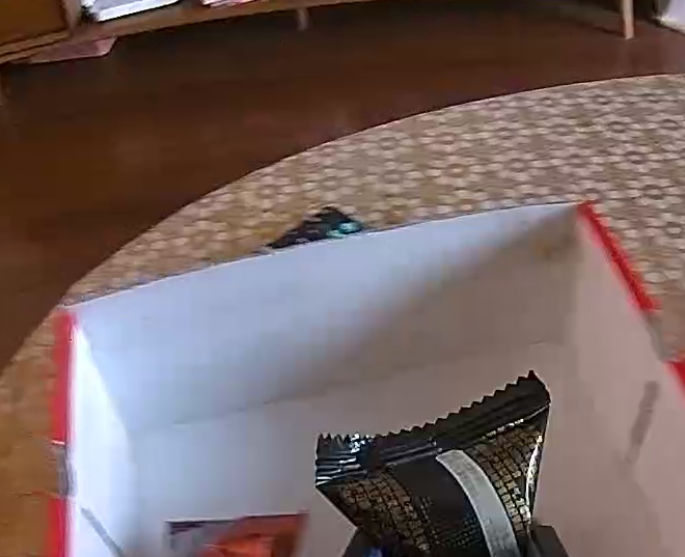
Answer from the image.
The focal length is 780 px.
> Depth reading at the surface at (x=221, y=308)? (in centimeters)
40.1
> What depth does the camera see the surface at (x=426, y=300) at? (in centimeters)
42.2
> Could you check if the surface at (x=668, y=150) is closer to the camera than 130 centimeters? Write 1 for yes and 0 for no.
1
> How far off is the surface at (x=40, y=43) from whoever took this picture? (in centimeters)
169.3
